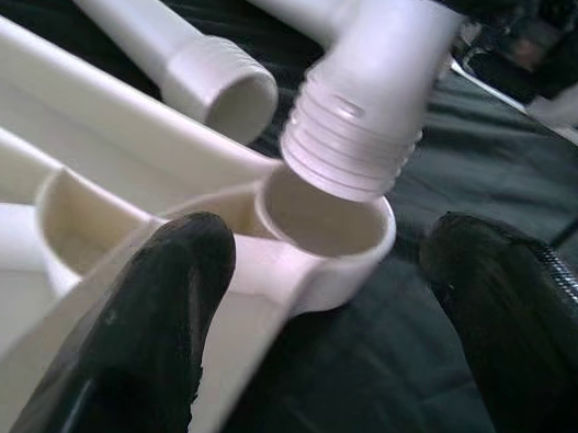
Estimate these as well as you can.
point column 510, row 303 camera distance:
68 mm.
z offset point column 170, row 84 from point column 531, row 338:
178 mm.
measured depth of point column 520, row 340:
66 mm.
